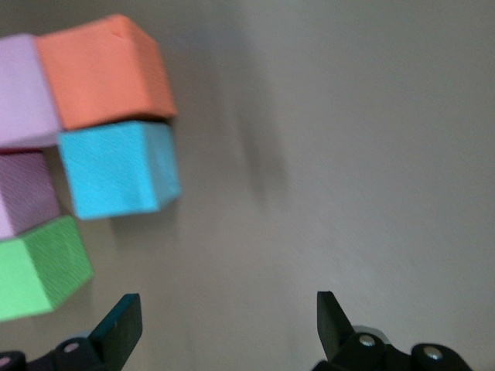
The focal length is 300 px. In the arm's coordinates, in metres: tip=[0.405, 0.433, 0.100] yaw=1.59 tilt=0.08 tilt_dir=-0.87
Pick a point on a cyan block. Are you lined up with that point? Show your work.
Cyan block: pixel (121, 168)
Spot straight below the gripper: (243, 234)
Error right in the image ≈ -0.078 m
Error up in the image ≈ 0.067 m
Image right, in the arm's axes = (cos(yaw), sin(yaw)) = (cos(1.59), sin(1.59)) = (-0.019, 1.000)
Image up, in the arm's axes = (-sin(yaw), cos(yaw)) = (-1.000, -0.019)
Move = error right * image right + error up * image up = -0.078 * (-0.019, 1.000) + 0.067 * (-1.000, -0.019) = (-0.066, -0.079) m
Goal = tip + move = (0.405, 0.433) + (-0.066, -0.079) = (0.339, 0.354) m
Length of the move = sqrt((-0.066)^2 + (-0.079)^2) = 0.103 m
Lined up (within 0.02 m)? 0.103 >= 0.02, so no
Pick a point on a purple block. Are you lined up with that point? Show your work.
Purple block: pixel (29, 123)
Spot straight below the gripper: (243, 234)
Error right in the image ≈ -0.136 m
Error up in the image ≈ 0.097 m
Image right, in the arm's axes = (cos(yaw), sin(yaw)) = (cos(1.59), sin(1.59)) = (-0.019, 1.000)
Image up, in the arm's axes = (-sin(yaw), cos(yaw)) = (-1.000, -0.019)
Move = error right * image right + error up * image up = -0.136 * (-0.019, 1.000) + 0.097 * (-1.000, -0.019) = (-0.094, -0.138) m
Goal = tip + move = (0.405, 0.433) + (-0.094, -0.138) = (0.311, 0.295) m
Length of the move = sqrt((-0.094)^2 + (-0.138)^2) = 0.167 m
Lined up (within 0.02 m)? 0.167 >= 0.02, so no
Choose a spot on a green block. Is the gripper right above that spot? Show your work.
Green block: pixel (45, 264)
Spot straight below the gripper: (243, 234)
Error right in the image ≈ -0.148 m
Error up in the image ≈ -0.008 m
Image right, in the arm's axes = (cos(yaw), sin(yaw)) = (cos(1.59), sin(1.59)) = (-0.019, 1.000)
Image up, in the arm's axes = (-sin(yaw), cos(yaw)) = (-1.000, -0.019)
Move = error right * image right + error up * image up = -0.148 * (-0.019, 1.000) + (-0.008) * (-1.000, -0.019) = (0.011, -0.148) m
Goal = tip + move = (0.405, 0.433) + (0.011, -0.148) = (0.416, 0.285) m
Length of the move = sqrt(0.011^2 + (-0.148)^2) = 0.148 m
Lined up (within 0.02 m)? 0.148 >= 0.02, so no
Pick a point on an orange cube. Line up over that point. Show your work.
Orange cube: pixel (104, 66)
Spot straight below the gripper: (243, 234)
Error right in the image ≈ -0.082 m
Error up in the image ≈ 0.132 m
Image right, in the arm's axes = (cos(yaw), sin(yaw)) = (cos(1.59), sin(1.59)) = (-0.019, 1.000)
Image up, in the arm's axes = (-sin(yaw), cos(yaw)) = (-1.000, -0.019)
Move = error right * image right + error up * image up = -0.082 * (-0.019, 1.000) + 0.132 * (-1.000, -0.019) = (-0.130, -0.085) m
Goal = tip + move = (0.405, 0.433) + (-0.130, -0.085) = (0.275, 0.348) m
Length of the move = sqrt((-0.130)^2 + (-0.085)^2) = 0.155 m
Lined up before moving (within 0.02 m)? 0.155 >= 0.02, so no
